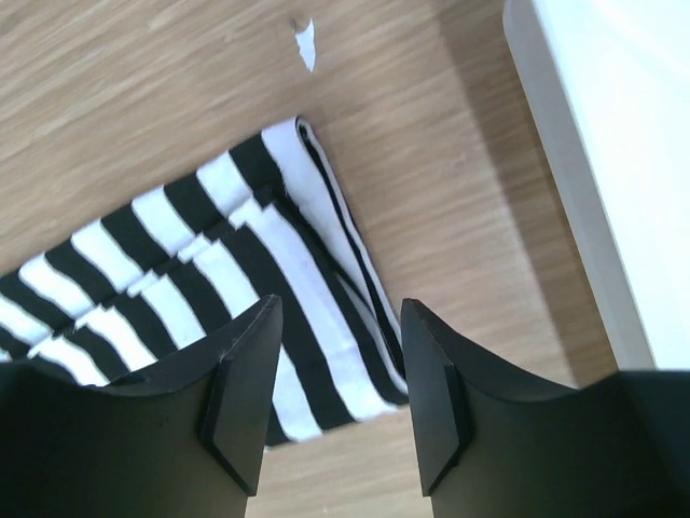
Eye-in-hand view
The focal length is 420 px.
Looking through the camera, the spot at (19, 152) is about 22.5 cm away.
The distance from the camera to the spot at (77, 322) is 23.8 cm.
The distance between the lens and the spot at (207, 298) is 21.6 cm.
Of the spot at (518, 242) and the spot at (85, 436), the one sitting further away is the spot at (518, 242).
